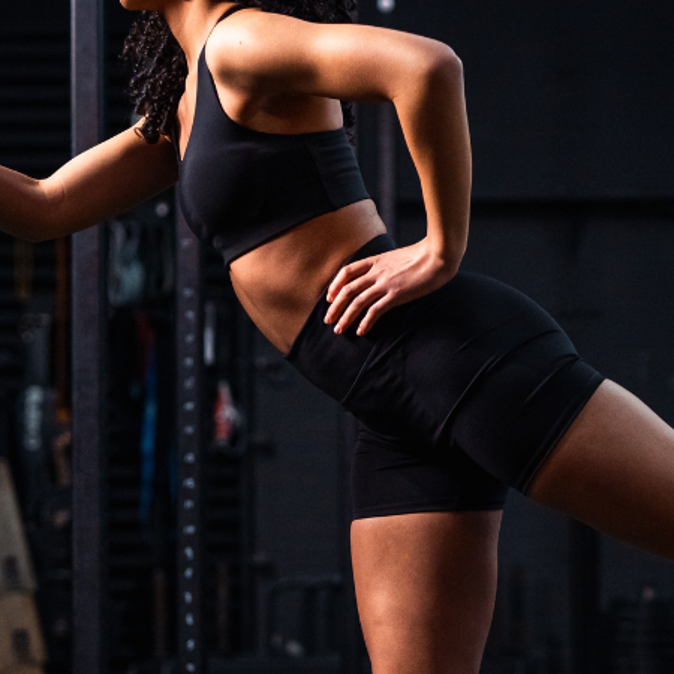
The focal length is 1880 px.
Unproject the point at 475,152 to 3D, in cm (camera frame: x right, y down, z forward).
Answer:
(68, -90, 927)

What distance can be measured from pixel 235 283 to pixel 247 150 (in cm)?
20

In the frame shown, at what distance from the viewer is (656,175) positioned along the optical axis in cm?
907

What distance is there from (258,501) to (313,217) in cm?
705

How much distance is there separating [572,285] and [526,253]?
272 mm

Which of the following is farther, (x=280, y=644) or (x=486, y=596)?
(x=280, y=644)

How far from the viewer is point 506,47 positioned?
923 centimetres

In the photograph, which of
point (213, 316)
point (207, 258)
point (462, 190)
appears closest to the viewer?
point (462, 190)

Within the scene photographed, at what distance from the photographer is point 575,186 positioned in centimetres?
908

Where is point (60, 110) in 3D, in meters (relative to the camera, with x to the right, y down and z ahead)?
(-1.33, -1.09, 9.23)

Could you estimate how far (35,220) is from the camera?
238 cm

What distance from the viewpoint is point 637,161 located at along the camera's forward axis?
9083 millimetres

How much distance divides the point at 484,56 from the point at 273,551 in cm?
261

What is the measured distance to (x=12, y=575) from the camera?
21.3 ft

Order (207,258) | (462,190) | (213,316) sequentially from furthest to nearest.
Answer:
1. (213,316)
2. (207,258)
3. (462,190)

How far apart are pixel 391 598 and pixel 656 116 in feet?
23.6

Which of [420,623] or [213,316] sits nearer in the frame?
[420,623]

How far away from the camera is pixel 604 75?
30.1ft

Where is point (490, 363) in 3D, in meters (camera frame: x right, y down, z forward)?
(0.17, 0.03, 2.05)

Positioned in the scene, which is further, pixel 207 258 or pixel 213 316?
pixel 213 316

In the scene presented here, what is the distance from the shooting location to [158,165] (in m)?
2.46

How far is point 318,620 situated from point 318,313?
6.88 m

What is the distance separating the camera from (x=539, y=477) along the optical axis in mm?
2037
